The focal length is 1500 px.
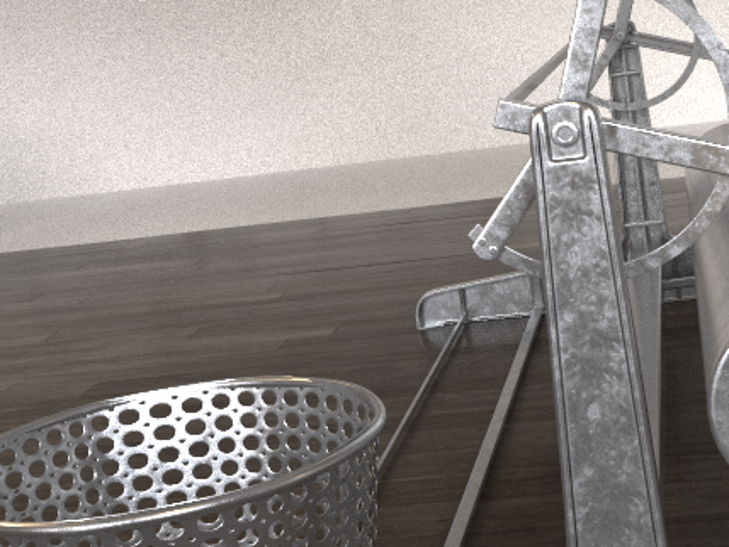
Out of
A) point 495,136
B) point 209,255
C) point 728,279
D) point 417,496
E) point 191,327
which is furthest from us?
point 495,136

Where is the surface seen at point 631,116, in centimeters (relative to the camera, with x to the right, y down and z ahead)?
(53, -31, 298)

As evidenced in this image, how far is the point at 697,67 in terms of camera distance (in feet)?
20.2

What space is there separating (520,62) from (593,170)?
200 inches

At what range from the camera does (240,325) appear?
3.46 m

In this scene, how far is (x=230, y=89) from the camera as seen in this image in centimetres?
657

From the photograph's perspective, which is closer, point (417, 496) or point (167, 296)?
point (417, 496)

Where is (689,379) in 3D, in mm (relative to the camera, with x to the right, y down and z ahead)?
(538, 176, 2483)

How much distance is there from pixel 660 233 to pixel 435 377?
62 centimetres

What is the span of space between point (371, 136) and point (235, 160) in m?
0.62

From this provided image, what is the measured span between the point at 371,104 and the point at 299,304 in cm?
299

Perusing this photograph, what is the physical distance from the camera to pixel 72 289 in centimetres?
428

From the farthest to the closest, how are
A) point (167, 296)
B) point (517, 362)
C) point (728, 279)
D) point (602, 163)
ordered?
point (167, 296), point (517, 362), point (728, 279), point (602, 163)

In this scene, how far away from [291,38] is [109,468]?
165 inches

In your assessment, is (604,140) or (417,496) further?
(417,496)

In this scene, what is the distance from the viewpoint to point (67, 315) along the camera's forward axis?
390 centimetres

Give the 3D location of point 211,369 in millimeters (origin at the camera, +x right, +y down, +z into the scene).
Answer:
(-304, 190, 3067)

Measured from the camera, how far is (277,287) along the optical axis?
3.84m

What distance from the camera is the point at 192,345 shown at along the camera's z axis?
3.32m

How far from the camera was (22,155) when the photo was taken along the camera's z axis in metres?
6.82

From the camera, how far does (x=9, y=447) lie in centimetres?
129

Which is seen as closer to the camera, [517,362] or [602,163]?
[602,163]

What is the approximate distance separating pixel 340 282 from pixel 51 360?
764 millimetres
